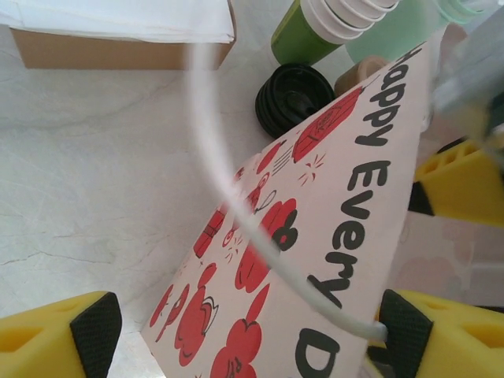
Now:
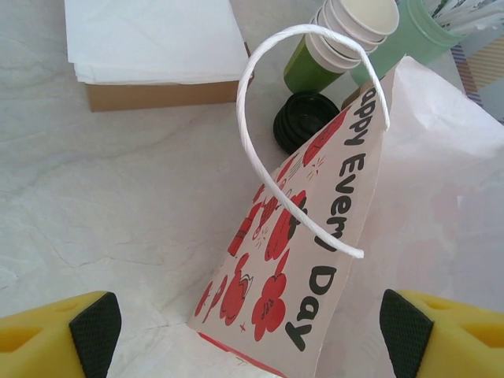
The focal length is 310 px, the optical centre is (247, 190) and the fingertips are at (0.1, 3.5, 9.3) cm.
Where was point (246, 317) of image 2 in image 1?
[203, 368]
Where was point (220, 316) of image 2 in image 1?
[174, 345]
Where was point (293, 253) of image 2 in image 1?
[274, 293]
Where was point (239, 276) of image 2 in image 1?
[202, 293]
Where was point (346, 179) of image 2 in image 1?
[357, 197]
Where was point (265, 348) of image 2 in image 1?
out of view
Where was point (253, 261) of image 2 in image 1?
[220, 279]
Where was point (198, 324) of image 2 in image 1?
[151, 341]
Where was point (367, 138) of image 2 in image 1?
[392, 139]
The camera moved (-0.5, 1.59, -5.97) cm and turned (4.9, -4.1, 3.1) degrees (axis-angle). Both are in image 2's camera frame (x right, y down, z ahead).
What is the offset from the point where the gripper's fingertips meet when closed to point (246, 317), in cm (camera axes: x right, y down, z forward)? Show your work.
In image 1: (203, 368)
Lens distortion: small
Corrected for the turn = (203, 368) rotated by (-4.9, 4.1, -3.1) degrees = (235, 405)
Shift in y = 405 - 317 = 88 px
Pixels from centre = 405 - 190 = 215 px
Depth = (focal length * move down - pixels from centre * move ahead) / shift = (310 * 1.59 - 215 * (-5.97)) / 88 = (492.9 - (-1283.55)) / 88 = 1776.45 / 88 = 20.2 cm
Right of the camera = (x - centre x) * depth / focal length = (246 - 247) * 20.2 / 310 = -0.1 cm
Down from the camera = (y - centre y) * depth / focal length = (317 - 190) * 20.2 / 310 = 8.3 cm
Offset = (right, down, depth) - fingertips = (-0.1, 8.3, 20.2) - (0.1, 3.5, 9.3) = (-0.2, 4.8, 10.9) cm
Between the fingers? no
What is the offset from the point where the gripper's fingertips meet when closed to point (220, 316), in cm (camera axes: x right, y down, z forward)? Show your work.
In image 1: (174, 345)
Lens distortion: small
Corrected for the turn = (174, 345) rotated by (-4.9, 4.1, -3.1) degrees = (204, 381)
Shift in y = 381 - 316 = 65 px
Pixels from centre = 381 - 190 = 191 px
Depth = (focal length * move down - pixels from centre * move ahead) / shift = (310 * 1.59 - 191 * (-5.97)) / 65 = (492.9 - (-1140.27)) / 65 = 1633.17 / 65 = 25.1 cm
Right of the camera = (x - centre x) * depth / focal length = (220 - 247) * 25.1 / 310 = -2.2 cm
Down from the camera = (y - centre y) * depth / focal length = (316 - 190) * 25.1 / 310 = 10.2 cm
Offset = (right, down, depth) - fingertips = (-2.2, 10.2, 25.1) - (0.1, 3.5, 9.3) = (-2.3, 6.7, 15.8) cm
Between the fingers? no
